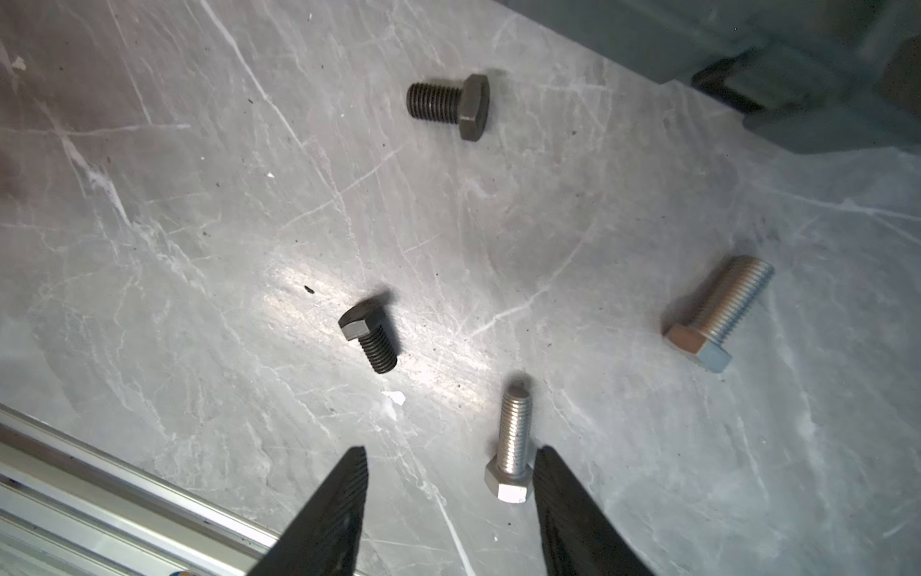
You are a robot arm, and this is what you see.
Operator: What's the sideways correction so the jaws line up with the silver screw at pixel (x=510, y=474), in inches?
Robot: Right by 1.3 inches.
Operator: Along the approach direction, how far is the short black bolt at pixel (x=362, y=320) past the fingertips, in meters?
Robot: ~0.066 meters.
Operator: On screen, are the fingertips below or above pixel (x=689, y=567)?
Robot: Above.
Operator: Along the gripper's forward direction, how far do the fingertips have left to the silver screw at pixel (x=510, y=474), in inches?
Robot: ~1.8 inches.
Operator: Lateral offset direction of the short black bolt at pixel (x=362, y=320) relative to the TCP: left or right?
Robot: Left.
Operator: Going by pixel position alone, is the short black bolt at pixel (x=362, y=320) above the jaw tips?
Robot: Yes.
